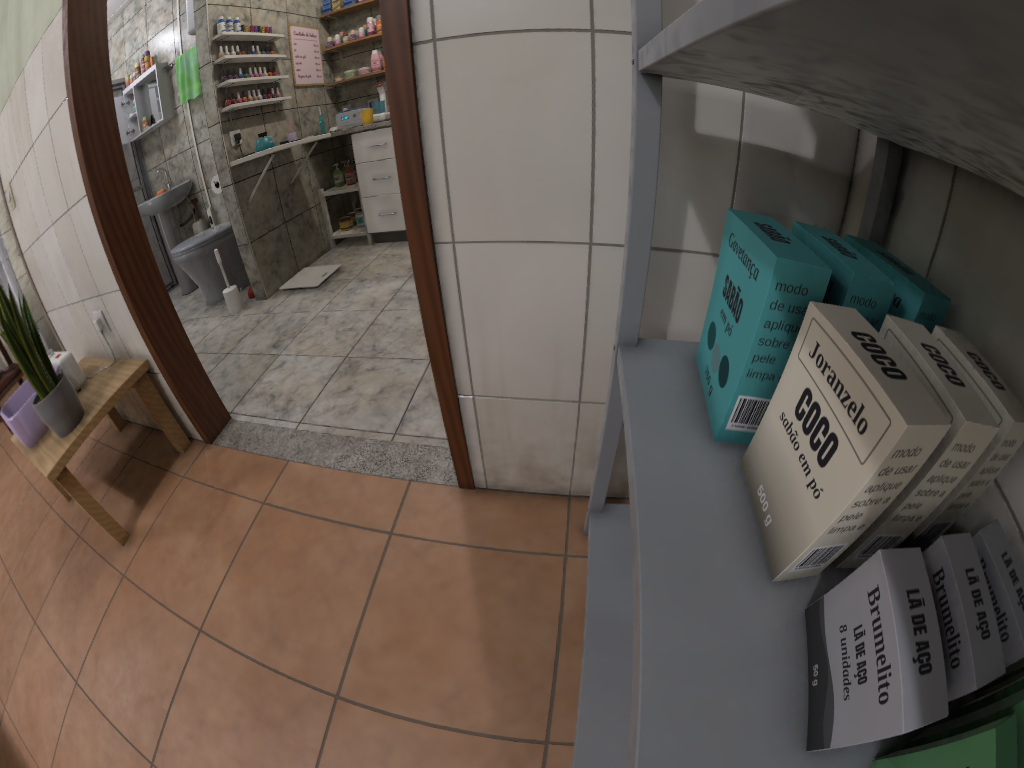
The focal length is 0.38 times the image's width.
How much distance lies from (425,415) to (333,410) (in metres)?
0.319

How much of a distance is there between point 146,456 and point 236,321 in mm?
975

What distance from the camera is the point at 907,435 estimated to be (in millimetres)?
131

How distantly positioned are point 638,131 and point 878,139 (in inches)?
13.17

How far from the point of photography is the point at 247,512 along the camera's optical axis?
34.07 inches

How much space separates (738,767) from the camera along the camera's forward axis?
13.7 centimetres

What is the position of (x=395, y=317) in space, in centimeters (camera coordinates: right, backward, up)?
(-49.9, -162.2, 28.5)

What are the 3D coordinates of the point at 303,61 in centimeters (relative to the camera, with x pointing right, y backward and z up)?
(-133.6, -167.1, 206.7)

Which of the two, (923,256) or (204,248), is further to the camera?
(204,248)

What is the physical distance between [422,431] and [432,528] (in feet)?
1.054

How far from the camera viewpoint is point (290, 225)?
6.637 feet

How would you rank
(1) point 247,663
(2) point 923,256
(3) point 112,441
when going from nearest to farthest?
(2) point 923,256, (1) point 247,663, (3) point 112,441

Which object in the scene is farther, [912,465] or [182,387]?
[182,387]

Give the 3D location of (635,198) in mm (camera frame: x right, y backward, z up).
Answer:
(133, -378, 200)

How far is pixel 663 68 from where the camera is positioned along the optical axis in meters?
0.246

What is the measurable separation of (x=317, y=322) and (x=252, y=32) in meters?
1.692

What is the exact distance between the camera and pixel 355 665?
0.591 meters

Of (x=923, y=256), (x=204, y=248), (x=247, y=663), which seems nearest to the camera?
(x=923, y=256)

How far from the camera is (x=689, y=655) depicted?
211mm

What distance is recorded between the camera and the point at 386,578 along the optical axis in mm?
749

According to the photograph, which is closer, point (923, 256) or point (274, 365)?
point (923, 256)

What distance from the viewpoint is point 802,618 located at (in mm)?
211

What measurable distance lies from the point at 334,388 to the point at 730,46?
136.1 centimetres
